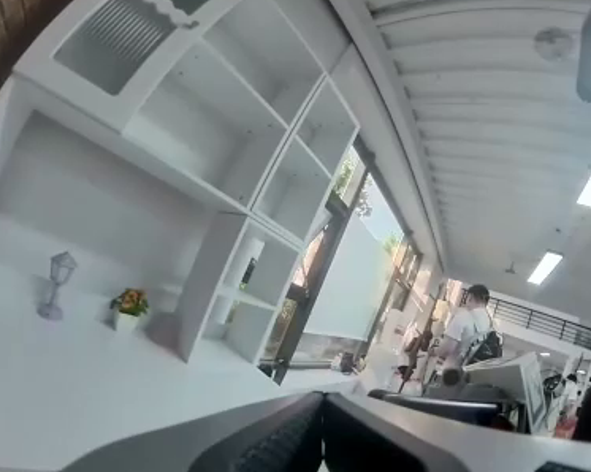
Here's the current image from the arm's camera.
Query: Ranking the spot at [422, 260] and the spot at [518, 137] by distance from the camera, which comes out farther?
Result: the spot at [422, 260]
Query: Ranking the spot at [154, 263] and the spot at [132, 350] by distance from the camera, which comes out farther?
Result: the spot at [154, 263]
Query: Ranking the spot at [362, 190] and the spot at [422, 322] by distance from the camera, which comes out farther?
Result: the spot at [422, 322]
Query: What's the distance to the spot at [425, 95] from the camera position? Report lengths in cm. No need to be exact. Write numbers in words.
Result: one hundred seventy centimetres
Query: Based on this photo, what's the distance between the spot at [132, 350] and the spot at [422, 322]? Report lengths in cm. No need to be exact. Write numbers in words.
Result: four hundred thirty-two centimetres
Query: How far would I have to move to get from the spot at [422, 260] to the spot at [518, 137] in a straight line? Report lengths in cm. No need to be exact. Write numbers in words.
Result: two hundred ninety-four centimetres
